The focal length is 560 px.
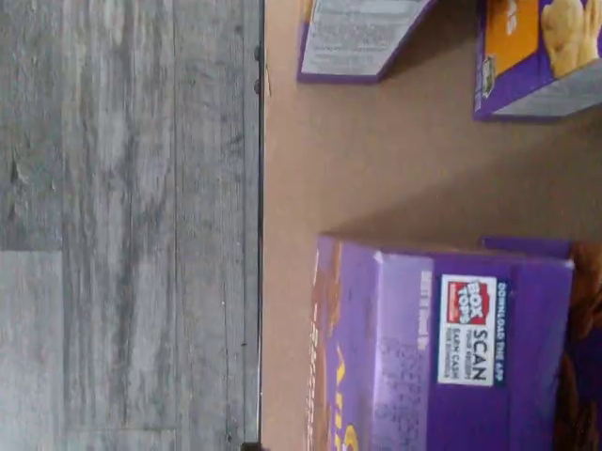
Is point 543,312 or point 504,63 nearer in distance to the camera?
point 543,312

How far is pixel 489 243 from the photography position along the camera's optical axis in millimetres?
321

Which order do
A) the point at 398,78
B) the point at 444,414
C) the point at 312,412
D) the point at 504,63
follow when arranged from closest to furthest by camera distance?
1. the point at 444,414
2. the point at 312,412
3. the point at 504,63
4. the point at 398,78

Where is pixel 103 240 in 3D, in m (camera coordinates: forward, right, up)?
(0.392, -0.141, -0.003)

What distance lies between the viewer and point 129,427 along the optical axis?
0.396 meters

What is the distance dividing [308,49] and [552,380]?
0.189 m

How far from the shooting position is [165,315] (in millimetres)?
396

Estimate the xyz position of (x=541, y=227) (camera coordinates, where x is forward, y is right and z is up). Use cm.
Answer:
(33.7, 13.7, 0.5)

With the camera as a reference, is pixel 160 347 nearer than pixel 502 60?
No

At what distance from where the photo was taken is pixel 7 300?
15.30 inches

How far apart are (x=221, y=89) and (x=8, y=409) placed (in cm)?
26.4

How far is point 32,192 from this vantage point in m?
0.388

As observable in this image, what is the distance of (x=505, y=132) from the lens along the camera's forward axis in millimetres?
335

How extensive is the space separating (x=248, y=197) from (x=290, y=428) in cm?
15.7

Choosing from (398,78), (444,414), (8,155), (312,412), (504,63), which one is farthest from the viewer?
(8,155)

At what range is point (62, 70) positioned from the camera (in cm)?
38.7

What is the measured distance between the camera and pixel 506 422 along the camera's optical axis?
0.426 feet

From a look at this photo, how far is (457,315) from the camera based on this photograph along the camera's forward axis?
0.130m

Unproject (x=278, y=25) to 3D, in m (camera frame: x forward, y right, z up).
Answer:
(0.328, -0.017, 0.121)

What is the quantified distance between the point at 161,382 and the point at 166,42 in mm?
235

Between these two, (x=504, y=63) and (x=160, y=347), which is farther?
(x=160, y=347)

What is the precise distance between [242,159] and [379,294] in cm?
28.1

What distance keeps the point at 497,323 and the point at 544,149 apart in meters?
0.238
